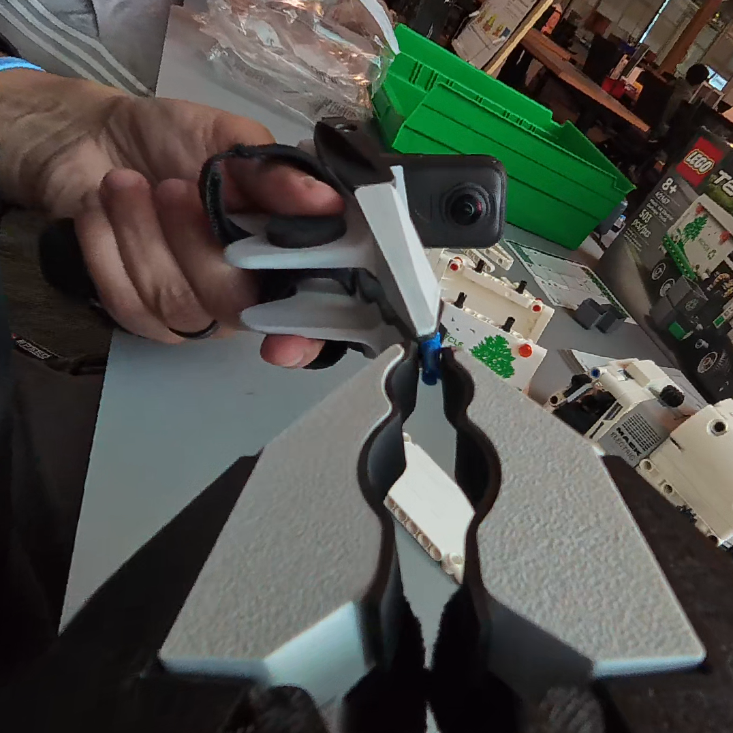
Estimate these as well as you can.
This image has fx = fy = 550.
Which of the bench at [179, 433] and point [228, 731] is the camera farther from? The bench at [179, 433].
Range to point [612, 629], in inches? Approximately 2.4 in.
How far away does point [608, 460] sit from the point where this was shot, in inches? Approximately 3.4 in.
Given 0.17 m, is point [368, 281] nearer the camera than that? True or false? False.
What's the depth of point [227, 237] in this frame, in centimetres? Approximately 19.9 cm.
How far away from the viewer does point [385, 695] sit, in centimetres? Approximately 18.4 cm.
